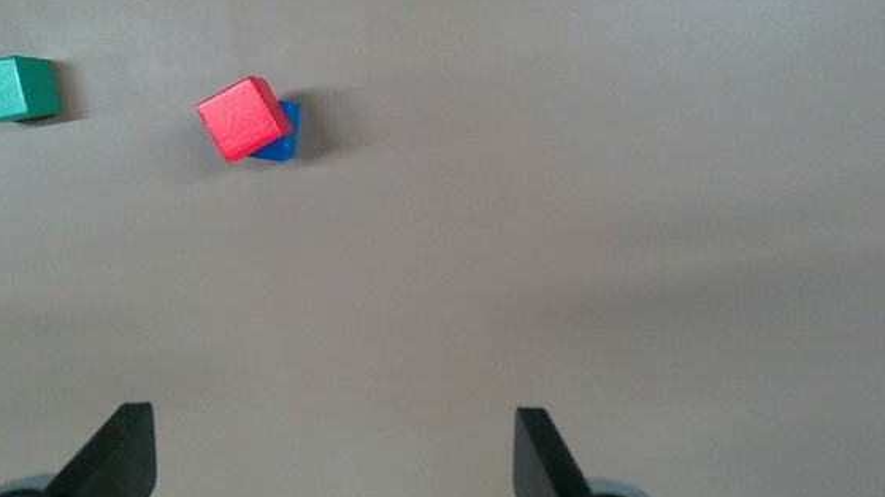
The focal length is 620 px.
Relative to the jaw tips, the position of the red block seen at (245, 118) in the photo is higher.
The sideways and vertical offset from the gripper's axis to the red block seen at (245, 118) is 8.7 cm left and 8.5 cm up.
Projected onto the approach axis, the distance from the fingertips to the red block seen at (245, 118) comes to 30.1 cm.
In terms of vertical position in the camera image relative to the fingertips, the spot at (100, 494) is further down.
